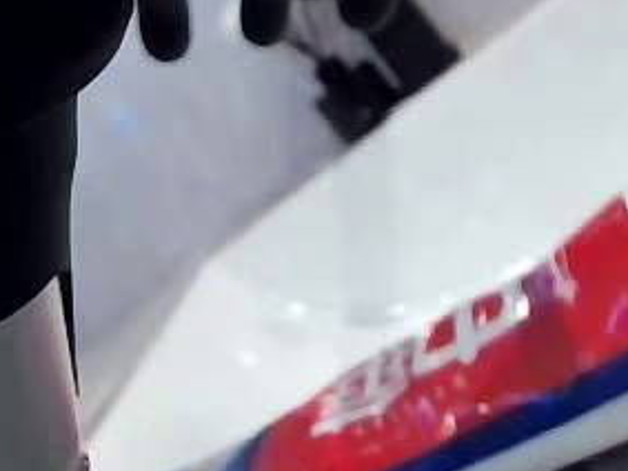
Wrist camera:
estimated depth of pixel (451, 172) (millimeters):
454
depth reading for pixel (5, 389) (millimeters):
76
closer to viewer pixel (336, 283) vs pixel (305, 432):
pixel (305, 432)
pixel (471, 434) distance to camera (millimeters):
139
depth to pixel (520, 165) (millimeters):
435
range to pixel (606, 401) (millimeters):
124
